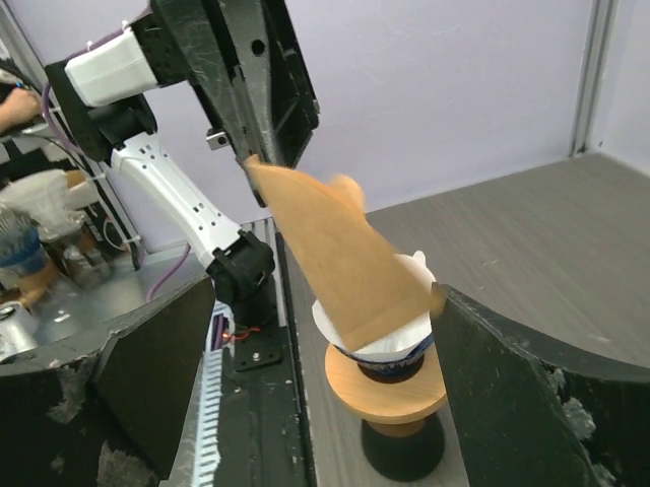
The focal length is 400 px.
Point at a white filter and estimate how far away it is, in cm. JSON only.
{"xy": [39, 195], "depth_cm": 67.9}
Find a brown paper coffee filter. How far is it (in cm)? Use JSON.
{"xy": [369, 294], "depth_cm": 15.4}
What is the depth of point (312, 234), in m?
0.150
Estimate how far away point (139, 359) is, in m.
0.093
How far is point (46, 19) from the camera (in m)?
0.610
